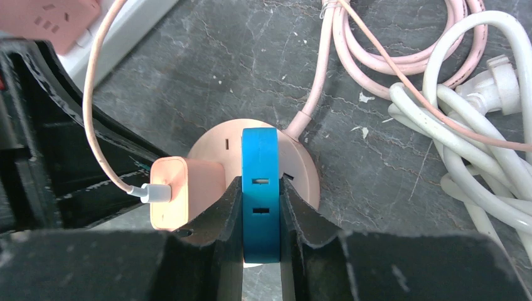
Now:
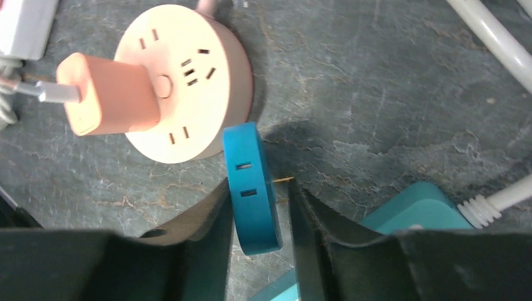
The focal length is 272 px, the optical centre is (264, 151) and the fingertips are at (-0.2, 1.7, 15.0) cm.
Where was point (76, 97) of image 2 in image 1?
[167, 196]
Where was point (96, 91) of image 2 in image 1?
[189, 197]
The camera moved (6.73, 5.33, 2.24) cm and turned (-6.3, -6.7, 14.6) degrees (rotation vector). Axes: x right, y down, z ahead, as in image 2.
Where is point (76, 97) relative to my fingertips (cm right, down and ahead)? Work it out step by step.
Match in image 1: (167, 196)
Lens distortion: small
Corrected for the turn = (167, 196) rotated by (6.3, 6.7, -14.6) degrees = (212, 183)
Disparity in x = 212 − 76 = 136 px
Pixels from centre = 212 − 264 = -52 px
Depth = (focal length × move right − pixels from centre × move ahead) ÷ disparity = (272 × 6.73 − (-52) × 2.24) ÷ 136 = (1830.56 − (-116.48)) ÷ 136 = 1947.04 ÷ 136 = 14.3 cm
Right of the camera = (x − centre x) × depth ÷ focal length = (76 − 264) × 14.3 ÷ 272 = -9.9 cm
Down from the camera = (y − centre y) × depth ÷ focal length = (97 − 151) × 14.3 ÷ 272 = -2.8 cm
Offset = (right, down, depth) − fingertips = (-9.9, -2.8, 14.3) − (-0.2, 1.7, 15.0) = (-9.7, -4.5, -0.7) cm
Between the fingers? no
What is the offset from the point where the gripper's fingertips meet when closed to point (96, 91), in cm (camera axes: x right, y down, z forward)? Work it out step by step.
Match in image 1: (189, 197)
Lens distortion: small
Corrected for the turn = (189, 197) rotated by (6.3, 6.7, -14.6) degrees = (233, 179)
Disparity in x = 233 − 96 = 137 px
Pixels from centre = 233 − 264 = -31 px
Depth = (focal length × move right − pixels from centre × move ahead) ÷ disparity = (272 × 6.73 − (-31) × 2.24) ÷ 137 = (1830.56 − (-69.44)) ÷ 137 = 1900 ÷ 137 = 13.9 cm
Right of the camera = (x − centre x) × depth ÷ focal length = (96 − 264) × 13.9 ÷ 272 = -8.6 cm
Down from the camera = (y − centre y) × depth ÷ focal length = (91 − 151) × 13.9 ÷ 272 = -3.1 cm
Offset = (right, down, depth) − fingertips = (-8.6, -3.1, 13.9) − (-0.2, 1.7, 15.0) = (-8.4, -4.8, -1.1) cm
Between the fingers? no
